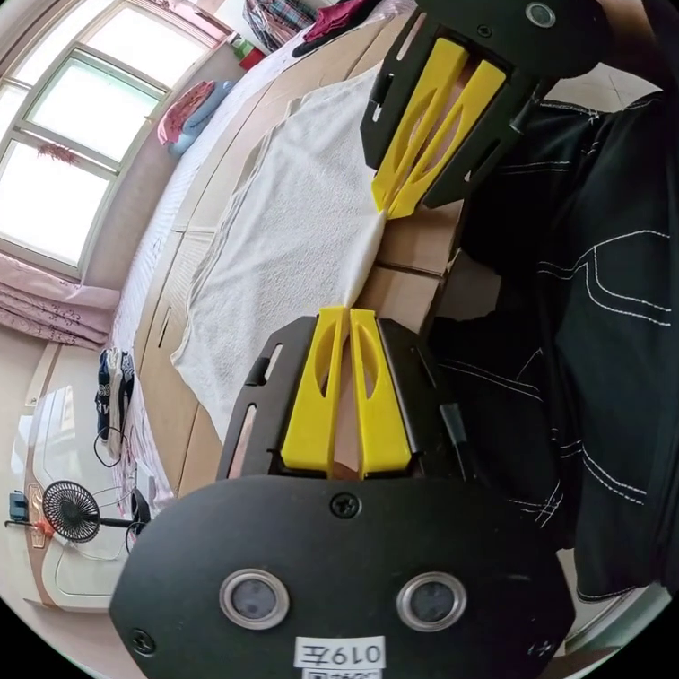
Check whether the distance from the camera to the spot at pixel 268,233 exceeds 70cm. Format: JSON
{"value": false}
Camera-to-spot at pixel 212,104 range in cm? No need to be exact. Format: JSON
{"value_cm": 162}
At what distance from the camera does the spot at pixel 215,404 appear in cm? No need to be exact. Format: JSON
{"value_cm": 38}
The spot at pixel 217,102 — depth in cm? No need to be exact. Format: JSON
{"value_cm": 164}
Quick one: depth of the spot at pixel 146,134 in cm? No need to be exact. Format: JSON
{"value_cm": 173}
